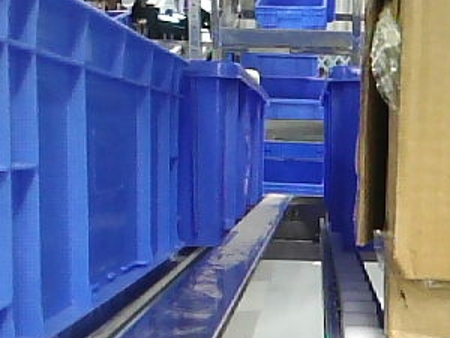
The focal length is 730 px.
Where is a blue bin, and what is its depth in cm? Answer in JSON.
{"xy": [341, 96], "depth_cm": 68.7}
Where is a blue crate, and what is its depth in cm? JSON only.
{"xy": [2, 141], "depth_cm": 29.1}
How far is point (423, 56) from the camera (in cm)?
35.5
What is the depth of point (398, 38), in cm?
36.1
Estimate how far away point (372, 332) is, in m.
0.412
